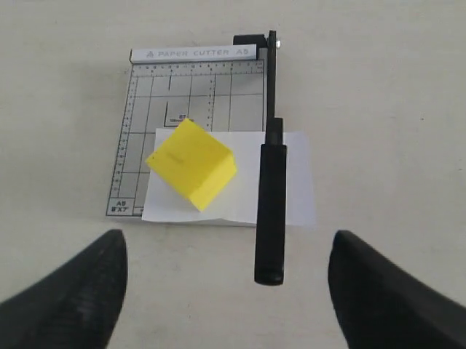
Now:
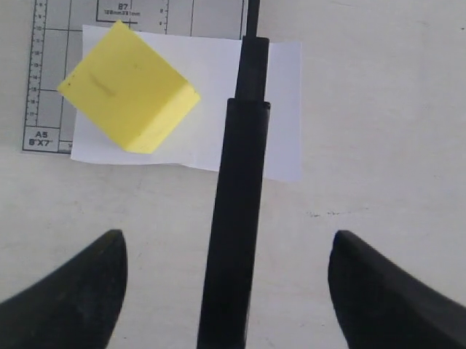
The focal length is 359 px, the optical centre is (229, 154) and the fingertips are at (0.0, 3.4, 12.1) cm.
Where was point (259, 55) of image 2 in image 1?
[277, 126]
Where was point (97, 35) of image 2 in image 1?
[164, 135]
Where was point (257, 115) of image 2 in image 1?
[280, 153]
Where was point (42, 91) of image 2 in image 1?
[124, 173]
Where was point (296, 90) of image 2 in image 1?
[307, 162]
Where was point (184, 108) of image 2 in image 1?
[226, 175]
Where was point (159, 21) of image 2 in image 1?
[207, 124]
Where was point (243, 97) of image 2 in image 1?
[271, 143]
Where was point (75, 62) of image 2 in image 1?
[149, 152]
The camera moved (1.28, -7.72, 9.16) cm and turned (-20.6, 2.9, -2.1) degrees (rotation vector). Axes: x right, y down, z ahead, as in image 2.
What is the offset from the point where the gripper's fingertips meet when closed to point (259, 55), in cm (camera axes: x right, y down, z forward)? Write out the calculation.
In image 1: (277, 126)
Lens distortion: small
Without the rotation = (277, 126) rotated by (20.6, -2.9, 2.1) degrees = (266, -12)
Parallax in y = -12 - 55 = -67 px
Pixels from centre = -12 - 154 = -166 px
Depth = (focal length * move down - pixels from centre * move ahead) / parallax = (359 * (-7.72) - (-166) * 9.16) / (-67) = (-2771.48 - (-1520.56)) / (-67) = -1250.92 / (-67) = 18.7 cm
Right of the camera = (x - centre x) * depth / focal length = (259 - 229) * 18.7 / 359 = 1.6 cm
Down from the camera = (y - centre y) * depth / focal length = (55 - 154) * 18.7 / 359 = -5.2 cm
From the fingertips = (right, down, depth) - fingertips = (1.6, -5.2, 18.7) - (0.0, 3.4, 12.1) = (1.6, -8.6, 6.6) cm
Between the fingers? no
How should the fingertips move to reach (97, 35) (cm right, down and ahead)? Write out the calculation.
In image 1: (164, 135)
Lens distortion: small
Without the rotation = (164, 135) rotated by (20.6, -2.9, 2.1) degrees = (141, -7)
Parallax in x = 141 - 97 = 44 px
Pixels from centre = 141 - 229 = -88 px
Depth = (focal length * move right - pixels from centre * move ahead) / parallax = (359 * 1.28 - (-88) * 9.16) / 44 = (459.52 - (-806.08)) / 44 = 1265.6 / 44 = 28.8 cm
Right of the camera: about -10.5 cm
Down from the camera: about -9.4 cm
From the fingertips = (right, down, depth) - fingertips = (-10.5, -9.4, 28.8) - (0.0, 3.4, 12.1) = (-10.5, -12.8, 16.7) cm
Between the fingers? no
